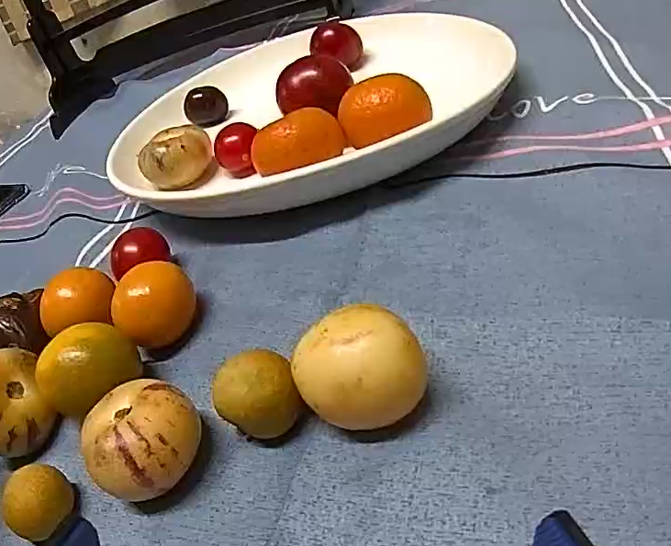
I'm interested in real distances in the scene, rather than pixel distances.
line length the point at x=514, y=328 to the point at x=277, y=70 - 321 mm
the point at x=277, y=70 distance to camera - 423 mm
the point at x=631, y=503 depth - 119 mm
distance from camera to the point at x=443, y=209 - 237 mm
